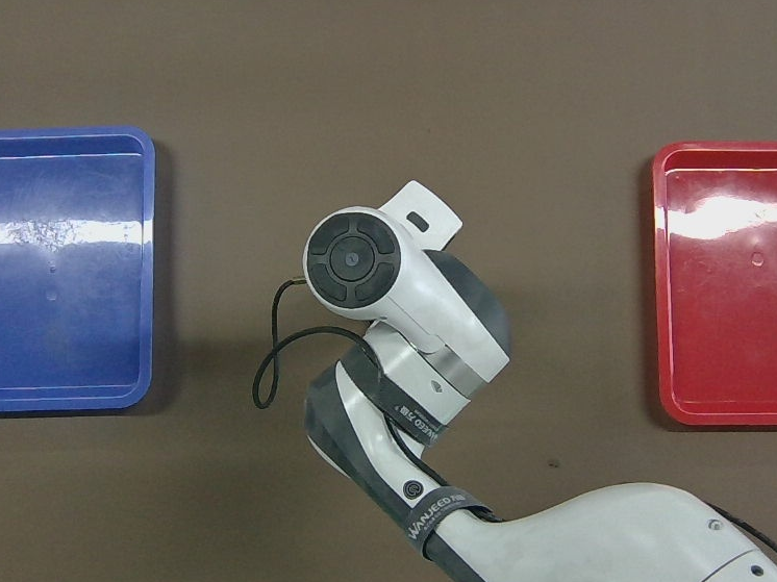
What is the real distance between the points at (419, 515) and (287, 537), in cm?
39.9
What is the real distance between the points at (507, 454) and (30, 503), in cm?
55.4
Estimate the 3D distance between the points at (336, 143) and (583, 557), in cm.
61.2
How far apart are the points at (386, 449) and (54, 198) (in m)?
0.598
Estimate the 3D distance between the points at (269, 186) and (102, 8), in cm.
31.3
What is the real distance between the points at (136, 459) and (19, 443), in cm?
14.0
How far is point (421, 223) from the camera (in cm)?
63.8
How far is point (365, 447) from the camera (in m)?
0.519
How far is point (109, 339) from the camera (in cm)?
84.7
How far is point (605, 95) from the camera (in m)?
0.886
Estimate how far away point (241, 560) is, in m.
0.817
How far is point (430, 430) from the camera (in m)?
0.542
